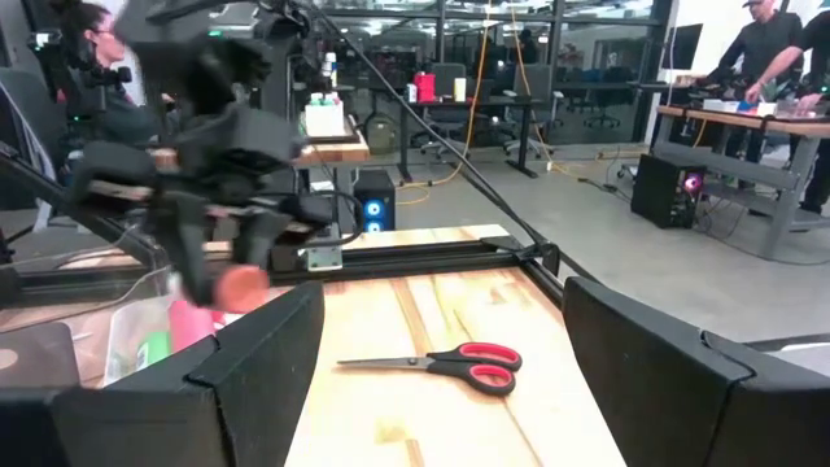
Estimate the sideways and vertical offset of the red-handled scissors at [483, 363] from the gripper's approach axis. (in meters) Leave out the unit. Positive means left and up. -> -0.062, -0.233
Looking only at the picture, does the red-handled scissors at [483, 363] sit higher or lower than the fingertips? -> lower
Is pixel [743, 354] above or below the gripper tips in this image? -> below
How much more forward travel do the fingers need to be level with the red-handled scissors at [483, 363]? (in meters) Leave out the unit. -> 0.275
